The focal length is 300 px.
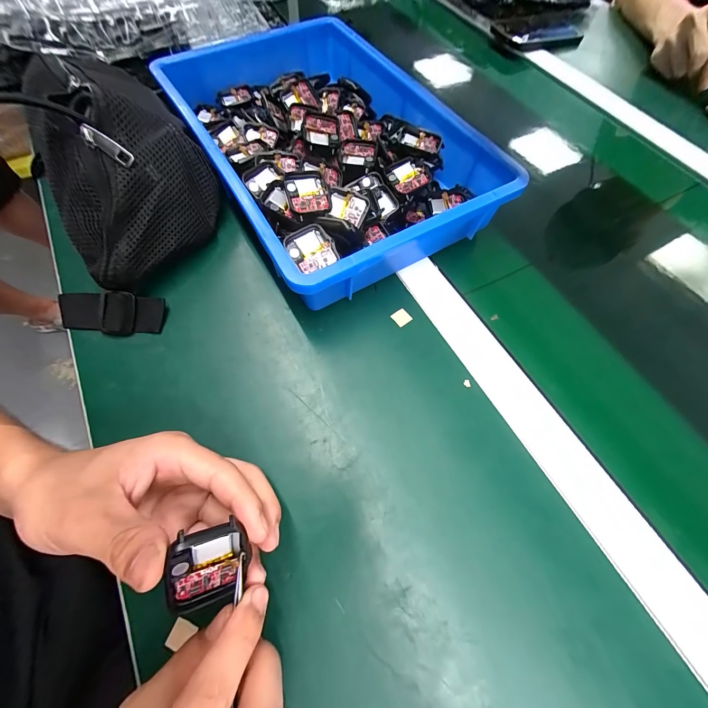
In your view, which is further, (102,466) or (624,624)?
(624,624)

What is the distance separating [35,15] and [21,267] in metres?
1.263

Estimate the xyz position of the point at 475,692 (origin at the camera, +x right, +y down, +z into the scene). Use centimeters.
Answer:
(7.3, 20.5, 18.2)

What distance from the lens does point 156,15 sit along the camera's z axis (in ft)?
1.114

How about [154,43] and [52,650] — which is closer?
[52,650]

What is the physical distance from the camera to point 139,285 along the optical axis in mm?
271

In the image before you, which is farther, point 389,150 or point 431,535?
point 389,150

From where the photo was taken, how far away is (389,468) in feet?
0.765

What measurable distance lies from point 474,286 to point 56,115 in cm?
37.4

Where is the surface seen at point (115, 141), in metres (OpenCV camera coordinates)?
(-0.191, -0.171, 0.242)

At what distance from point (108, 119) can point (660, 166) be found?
117.0cm

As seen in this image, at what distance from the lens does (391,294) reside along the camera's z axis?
0.972 feet

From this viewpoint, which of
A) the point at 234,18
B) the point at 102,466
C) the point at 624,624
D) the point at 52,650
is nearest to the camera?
the point at 102,466

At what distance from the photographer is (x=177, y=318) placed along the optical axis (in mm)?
284

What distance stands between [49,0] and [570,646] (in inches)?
26.55

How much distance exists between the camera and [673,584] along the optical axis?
1.037ft

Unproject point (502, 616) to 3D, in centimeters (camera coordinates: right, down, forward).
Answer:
(9.7, 17.1, 19.6)

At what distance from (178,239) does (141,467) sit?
0.699ft

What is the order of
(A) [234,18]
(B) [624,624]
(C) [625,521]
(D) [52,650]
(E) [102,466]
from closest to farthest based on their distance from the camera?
1. (E) [102,466]
2. (B) [624,624]
3. (D) [52,650]
4. (C) [625,521]
5. (A) [234,18]

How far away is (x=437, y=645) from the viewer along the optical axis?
0.190 m

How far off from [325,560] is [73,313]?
0.309m

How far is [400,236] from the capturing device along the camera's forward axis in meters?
0.244

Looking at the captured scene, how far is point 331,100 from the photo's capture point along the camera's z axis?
1.206 feet
